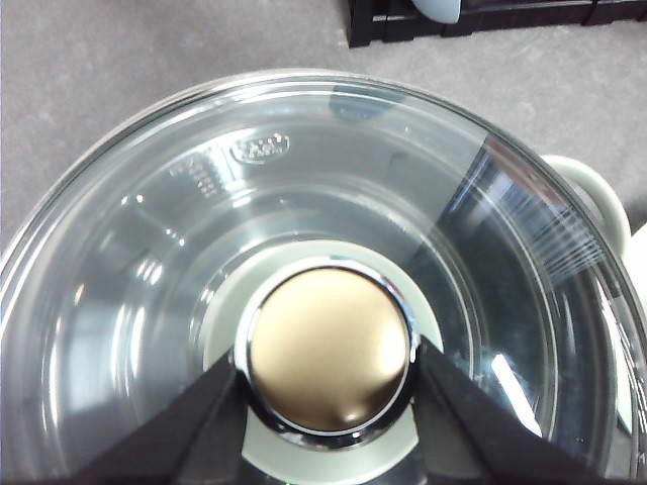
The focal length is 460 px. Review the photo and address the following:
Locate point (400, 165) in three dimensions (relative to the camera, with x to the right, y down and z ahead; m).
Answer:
(0.023, -0.028, 0.167)

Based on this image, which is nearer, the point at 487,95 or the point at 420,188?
the point at 420,188

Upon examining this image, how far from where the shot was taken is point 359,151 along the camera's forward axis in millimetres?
167

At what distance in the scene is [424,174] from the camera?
0.546ft

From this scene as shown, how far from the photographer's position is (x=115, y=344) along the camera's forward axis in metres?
0.149

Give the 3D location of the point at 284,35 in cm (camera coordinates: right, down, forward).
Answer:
(-4.0, -15.9, 35.5)

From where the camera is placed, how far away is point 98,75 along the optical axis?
0.340m

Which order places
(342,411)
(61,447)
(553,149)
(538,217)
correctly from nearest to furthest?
(342,411) < (61,447) < (538,217) < (553,149)

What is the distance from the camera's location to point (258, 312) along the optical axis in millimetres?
101

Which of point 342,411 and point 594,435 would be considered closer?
point 342,411

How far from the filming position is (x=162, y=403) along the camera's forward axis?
6.08 inches

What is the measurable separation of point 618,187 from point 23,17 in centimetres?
46.7

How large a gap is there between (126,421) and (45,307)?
1.72 inches

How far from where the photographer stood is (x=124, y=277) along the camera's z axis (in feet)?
0.498

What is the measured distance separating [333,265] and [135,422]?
94 millimetres

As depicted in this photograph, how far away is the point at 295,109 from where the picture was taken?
161 mm

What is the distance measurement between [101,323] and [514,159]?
14.8 cm

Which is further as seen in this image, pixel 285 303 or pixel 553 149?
pixel 553 149

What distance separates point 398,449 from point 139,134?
4.88 inches

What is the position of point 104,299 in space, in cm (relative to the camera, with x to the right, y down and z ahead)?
(-7.5, 1.9, 14.8)

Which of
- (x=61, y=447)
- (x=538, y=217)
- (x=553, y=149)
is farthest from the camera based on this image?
(x=553, y=149)

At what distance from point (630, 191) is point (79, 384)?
1.223 feet

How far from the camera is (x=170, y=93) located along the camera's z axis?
1.117 feet
